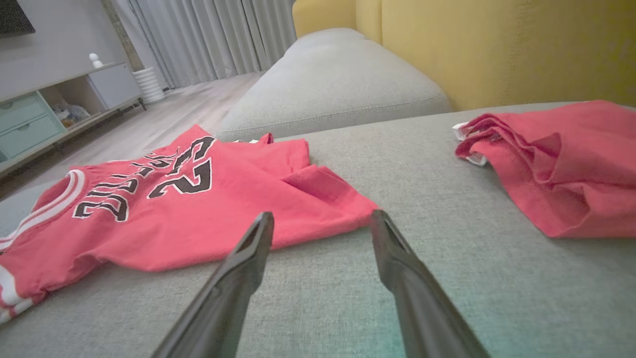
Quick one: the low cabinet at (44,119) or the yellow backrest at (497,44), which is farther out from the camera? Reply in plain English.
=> The low cabinet lies farther out.
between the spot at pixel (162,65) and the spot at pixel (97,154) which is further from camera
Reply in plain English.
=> The spot at pixel (162,65) is deeper.
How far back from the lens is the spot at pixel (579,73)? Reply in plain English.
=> 1.3 ft.
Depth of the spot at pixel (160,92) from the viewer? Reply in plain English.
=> About 9.4 ft.
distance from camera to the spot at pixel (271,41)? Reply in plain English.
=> Depth: 10.3 ft.
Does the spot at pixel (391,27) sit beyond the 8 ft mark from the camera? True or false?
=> False
